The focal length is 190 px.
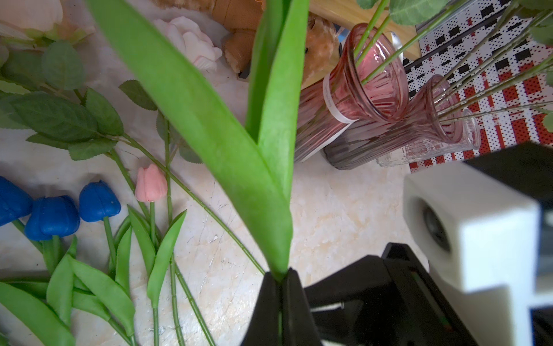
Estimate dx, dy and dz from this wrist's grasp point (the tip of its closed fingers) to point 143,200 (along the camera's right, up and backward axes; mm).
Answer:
(-168, 16, -143)

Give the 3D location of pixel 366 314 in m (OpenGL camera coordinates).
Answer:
(0.052, -0.080, -0.116)

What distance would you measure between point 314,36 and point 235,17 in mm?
125

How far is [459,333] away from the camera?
3.53 inches

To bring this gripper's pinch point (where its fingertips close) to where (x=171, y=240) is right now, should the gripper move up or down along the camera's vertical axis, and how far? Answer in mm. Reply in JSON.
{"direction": "down", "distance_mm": 32}

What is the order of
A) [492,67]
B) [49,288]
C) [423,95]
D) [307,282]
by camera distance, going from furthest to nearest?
[492,67], [307,282], [423,95], [49,288]

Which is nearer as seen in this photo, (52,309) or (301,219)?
(52,309)

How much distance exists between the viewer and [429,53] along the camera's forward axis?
0.62 m

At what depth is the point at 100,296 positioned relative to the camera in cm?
21.2

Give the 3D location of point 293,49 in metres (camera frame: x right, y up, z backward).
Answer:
(0.006, 0.045, -0.078)

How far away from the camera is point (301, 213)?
15.06 inches

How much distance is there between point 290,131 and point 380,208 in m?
0.51

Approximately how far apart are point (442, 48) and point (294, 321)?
2.690 ft

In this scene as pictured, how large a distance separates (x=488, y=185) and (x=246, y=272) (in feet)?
1.02

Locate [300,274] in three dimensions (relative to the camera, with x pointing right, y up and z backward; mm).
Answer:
(38, -179, -358)

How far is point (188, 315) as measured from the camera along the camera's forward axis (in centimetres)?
26.2

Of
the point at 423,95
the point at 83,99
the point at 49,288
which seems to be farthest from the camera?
the point at 423,95

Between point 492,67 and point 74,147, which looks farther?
point 492,67

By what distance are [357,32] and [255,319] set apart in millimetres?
219

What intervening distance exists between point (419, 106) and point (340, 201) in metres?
0.23

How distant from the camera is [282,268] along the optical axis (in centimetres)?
8.3

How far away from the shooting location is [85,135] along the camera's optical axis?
21.7 cm

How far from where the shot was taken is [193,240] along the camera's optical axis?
280 mm

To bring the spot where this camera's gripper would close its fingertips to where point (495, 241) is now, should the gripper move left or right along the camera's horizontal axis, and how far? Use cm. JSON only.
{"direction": "right", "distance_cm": 6.3}

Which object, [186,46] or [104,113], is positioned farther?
[186,46]

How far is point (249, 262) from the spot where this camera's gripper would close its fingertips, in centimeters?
24.2

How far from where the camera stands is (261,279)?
0.32 meters
